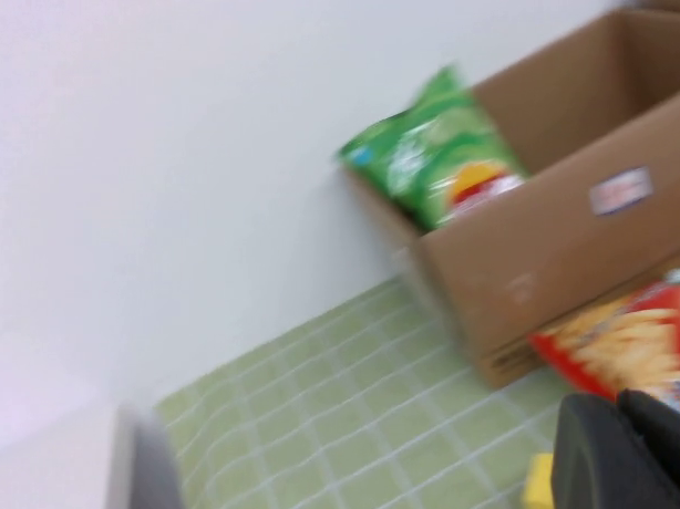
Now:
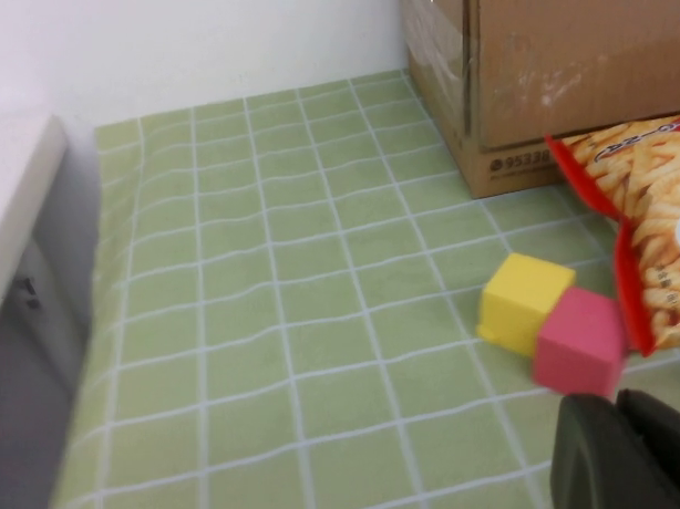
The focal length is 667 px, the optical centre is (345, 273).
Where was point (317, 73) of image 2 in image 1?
[327, 301]
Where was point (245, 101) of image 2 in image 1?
[273, 343]
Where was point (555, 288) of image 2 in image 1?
hidden
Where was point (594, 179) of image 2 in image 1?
[578, 368]
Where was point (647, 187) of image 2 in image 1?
[623, 370]
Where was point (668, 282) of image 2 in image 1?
hidden
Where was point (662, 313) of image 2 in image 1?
hidden
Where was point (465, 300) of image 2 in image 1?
[513, 497]
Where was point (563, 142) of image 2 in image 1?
[544, 336]
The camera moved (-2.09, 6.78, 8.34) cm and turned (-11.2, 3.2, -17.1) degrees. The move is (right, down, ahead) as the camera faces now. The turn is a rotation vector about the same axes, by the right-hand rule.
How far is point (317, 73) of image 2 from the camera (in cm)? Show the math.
In image 1: (327, 301)
Lens distortion: small
With the camera's turn undone = (327, 301) rotated by (11.2, -3.2, 17.1) degrees = (302, 159)
Shift in y = 159 - 73 = 86 px
Pixels from centre = 159 - 273 = -114 px
Depth = (focal length * move down - pixels from centre * move ahead) / shift = (667 * 6.78 - (-114) * 8.34) / 86 = (4522.26 - (-950.76)) / 86 = 5473.02 / 86 = 63.6 cm
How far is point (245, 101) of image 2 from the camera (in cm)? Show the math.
In image 1: (273, 343)
Lens distortion: small
With the camera's turn undone = (273, 343) rotated by (11.2, -3.2, 17.1) degrees = (237, 184)
Shift in y = 184 - 101 = 83 px
Pixels from centre = 184 - 273 = -89 px
Depth = (focal length * move down - pixels from centre * move ahead) / shift = (667 * 6.78 - (-89) * 8.34) / 83 = (4522.26 - (-742.26)) / 83 = 5264.52 / 83 = 63.4 cm
